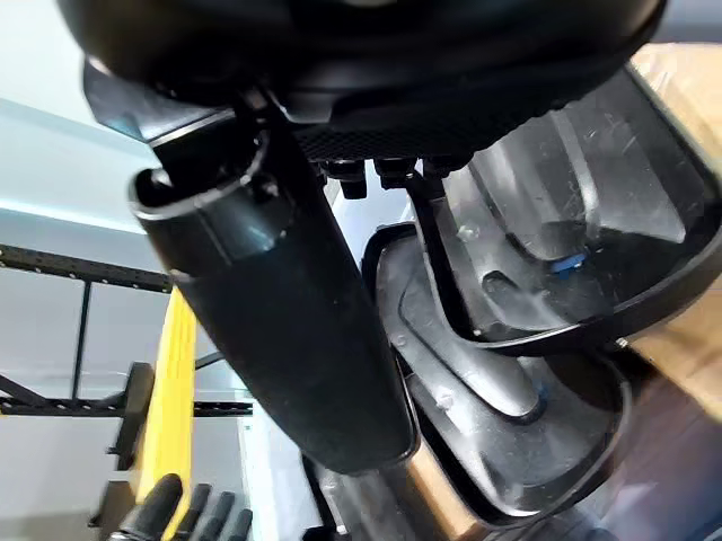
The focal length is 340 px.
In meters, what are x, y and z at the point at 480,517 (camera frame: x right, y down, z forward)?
(0.081, 0.162, 0.228)

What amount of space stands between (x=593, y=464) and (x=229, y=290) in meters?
0.24

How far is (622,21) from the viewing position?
0.157ft

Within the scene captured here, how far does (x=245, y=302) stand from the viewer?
6.6 centimetres

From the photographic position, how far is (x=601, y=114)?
0.18 metres

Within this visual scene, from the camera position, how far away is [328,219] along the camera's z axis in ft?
0.23

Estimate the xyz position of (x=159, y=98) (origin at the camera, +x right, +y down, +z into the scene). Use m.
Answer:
(-0.031, -0.027, 0.052)

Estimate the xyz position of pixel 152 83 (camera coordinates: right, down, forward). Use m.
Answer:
(-0.031, -0.029, 0.051)

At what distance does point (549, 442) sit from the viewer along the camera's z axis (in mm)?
222

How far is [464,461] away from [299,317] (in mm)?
244

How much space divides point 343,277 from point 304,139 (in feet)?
0.10

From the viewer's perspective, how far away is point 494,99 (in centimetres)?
5.9

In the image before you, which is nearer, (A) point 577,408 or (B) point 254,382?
(B) point 254,382

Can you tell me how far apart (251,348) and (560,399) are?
0.23 metres

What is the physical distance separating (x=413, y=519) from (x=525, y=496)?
0.11 m

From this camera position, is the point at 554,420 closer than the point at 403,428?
No

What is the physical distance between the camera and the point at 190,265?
62 mm

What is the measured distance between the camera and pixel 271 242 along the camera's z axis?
63mm

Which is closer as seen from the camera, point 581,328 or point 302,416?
point 302,416

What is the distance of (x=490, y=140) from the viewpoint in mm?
69

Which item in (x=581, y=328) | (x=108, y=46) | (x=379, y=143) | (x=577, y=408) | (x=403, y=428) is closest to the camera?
(x=108, y=46)

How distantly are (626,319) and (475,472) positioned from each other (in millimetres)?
164

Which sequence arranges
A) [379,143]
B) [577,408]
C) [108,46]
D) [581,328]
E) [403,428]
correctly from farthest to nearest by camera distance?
1. [577,408]
2. [581,328]
3. [403,428]
4. [379,143]
5. [108,46]
